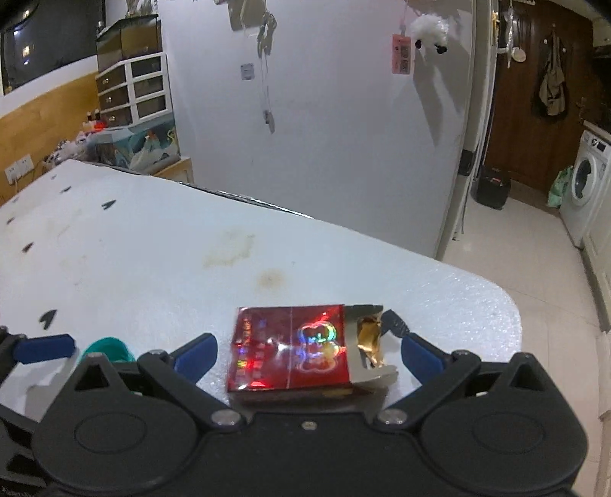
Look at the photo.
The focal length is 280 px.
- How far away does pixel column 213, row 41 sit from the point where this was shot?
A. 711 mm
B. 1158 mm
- A.
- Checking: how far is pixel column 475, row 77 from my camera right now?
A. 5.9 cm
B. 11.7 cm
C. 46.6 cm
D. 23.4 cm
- C.
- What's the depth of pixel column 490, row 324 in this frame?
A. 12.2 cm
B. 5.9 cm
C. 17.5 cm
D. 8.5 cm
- C.
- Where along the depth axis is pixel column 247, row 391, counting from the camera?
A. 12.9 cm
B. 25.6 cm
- A.
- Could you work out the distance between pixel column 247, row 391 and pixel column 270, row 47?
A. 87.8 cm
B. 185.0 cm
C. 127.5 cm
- A.
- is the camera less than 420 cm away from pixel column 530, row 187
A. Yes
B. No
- A.
